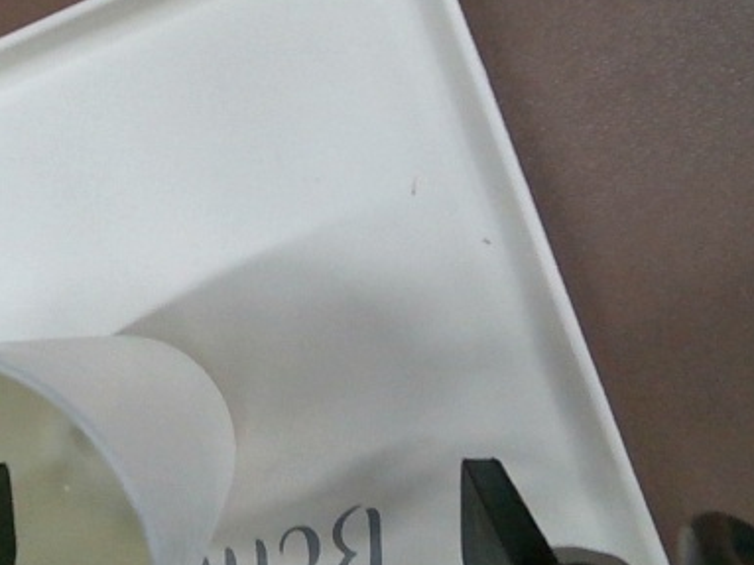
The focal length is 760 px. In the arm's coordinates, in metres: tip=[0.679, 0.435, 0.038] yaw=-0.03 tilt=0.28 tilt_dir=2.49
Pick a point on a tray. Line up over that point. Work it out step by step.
Tray: at (245, 162)
Going straight down, the gripper lands at: (236, 473)
Gap right in the picture ≈ -0.007 m
Gap up in the picture ≈ 0.070 m
Picture right, in the arm's axes = (cos(yaw), sin(yaw)) = (cos(-0.03), sin(-0.03)) = (1.000, -0.030)
Picture up, in the arm's axes = (-sin(yaw), cos(yaw)) = (0.030, 1.000)
Move = gap right · picture right + gap up · picture up = -0.007 · (1.000, -0.030) + 0.070 · (0.030, 1.000) = (-0.005, 0.070) m
Goal = tip + move = (0.679, 0.435) + (-0.005, 0.070) = (0.674, 0.505) m
Distance to move = √((-0.005)² + 0.070²) = 0.070 m
Lined up to begin with (within 0.02 m)? 0.070 ≥ 0.02, so no
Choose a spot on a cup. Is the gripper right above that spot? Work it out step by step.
Cup: at (109, 428)
Going straight down, the gripper lands at: (236, 473)
Gap right in the picture ≈ -0.013 m
Gap up in the picture ≈ 0.018 m
Picture right, in the arm's axes = (cos(yaw), sin(yaw)) = (cos(-0.03), sin(-0.03)) = (1.000, -0.030)
Picture up, in the arm's axes = (-sin(yaw), cos(yaw)) = (0.030, 1.000)
Move = gap right · picture right + gap up · picture up = -0.013 · (1.000, -0.030) + 0.018 · (0.030, 1.000) = (-0.012, 0.018) m
Goal = tip + move = (0.679, 0.435) + (-0.012, 0.018) = (0.667, 0.453) m
Distance to move = √((-0.012)² + 0.018²) = 0.022 m
Lined up (within 0.02 m)? 0.022 ≥ 0.02, so no
